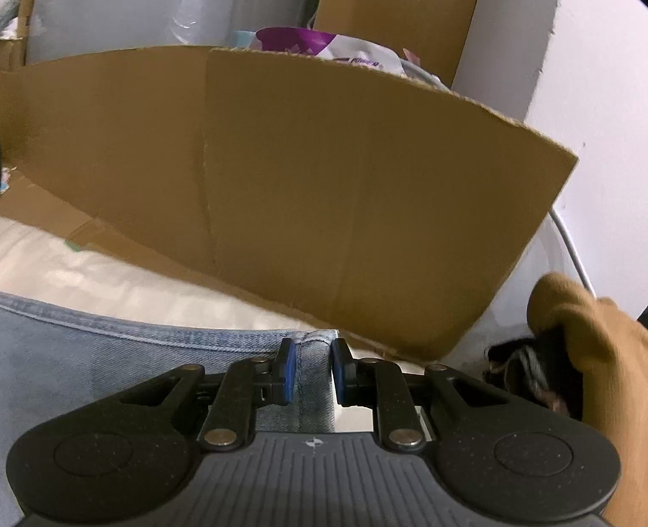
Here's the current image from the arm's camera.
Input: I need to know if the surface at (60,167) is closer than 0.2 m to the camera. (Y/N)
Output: N
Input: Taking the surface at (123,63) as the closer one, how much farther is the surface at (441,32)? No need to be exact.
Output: Something like 0.17 m.
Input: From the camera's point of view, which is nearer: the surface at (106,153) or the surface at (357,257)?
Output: That's the surface at (357,257).
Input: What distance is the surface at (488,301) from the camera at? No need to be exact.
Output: The depth is 0.21 m.
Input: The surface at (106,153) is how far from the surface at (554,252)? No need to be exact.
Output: Looks like 0.45 m.
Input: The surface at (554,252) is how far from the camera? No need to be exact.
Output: The depth is 0.20 m.
